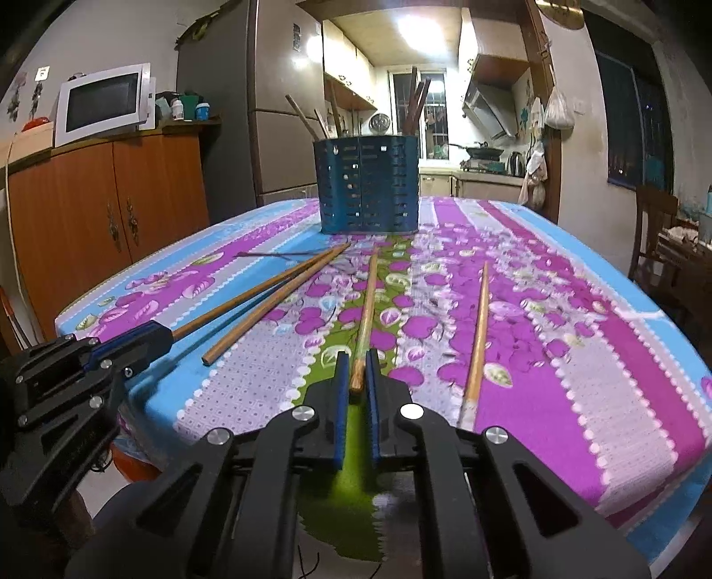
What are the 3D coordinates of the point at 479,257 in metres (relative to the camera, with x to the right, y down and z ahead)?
(0.137, -0.042, 0.283)

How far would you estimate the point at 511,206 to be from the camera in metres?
0.641

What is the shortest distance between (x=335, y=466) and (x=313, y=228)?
0.416 m

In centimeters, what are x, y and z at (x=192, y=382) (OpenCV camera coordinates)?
(-9.7, 5.2, 13.4)

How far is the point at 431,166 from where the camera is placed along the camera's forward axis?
10.391 feet

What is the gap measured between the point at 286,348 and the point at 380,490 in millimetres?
104

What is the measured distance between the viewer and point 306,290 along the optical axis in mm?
233

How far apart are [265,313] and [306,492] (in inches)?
5.57

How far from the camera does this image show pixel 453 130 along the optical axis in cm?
301.4

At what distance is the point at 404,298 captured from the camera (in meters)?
0.210

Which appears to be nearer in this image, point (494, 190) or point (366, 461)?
point (366, 461)

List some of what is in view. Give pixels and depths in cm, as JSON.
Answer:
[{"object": "blue perforated utensil holder", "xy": [368, 185], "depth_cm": 35.0}, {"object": "table", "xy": [579, 312], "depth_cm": 16.9}]

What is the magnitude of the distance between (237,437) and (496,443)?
7.6cm

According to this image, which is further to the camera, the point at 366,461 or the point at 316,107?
the point at 316,107

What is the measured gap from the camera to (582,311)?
0.169 meters

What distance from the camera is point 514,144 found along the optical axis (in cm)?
180.8

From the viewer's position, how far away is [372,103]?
275.7cm

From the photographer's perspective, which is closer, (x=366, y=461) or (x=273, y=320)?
(x=366, y=461)
